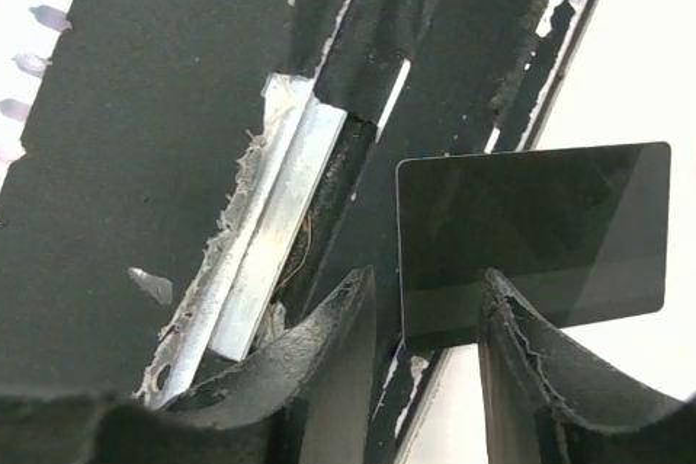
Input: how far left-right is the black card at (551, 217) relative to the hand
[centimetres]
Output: Looks like 3.6 cm to the right.
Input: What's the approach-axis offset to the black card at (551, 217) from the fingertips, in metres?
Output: About 0.031 m along the axis.
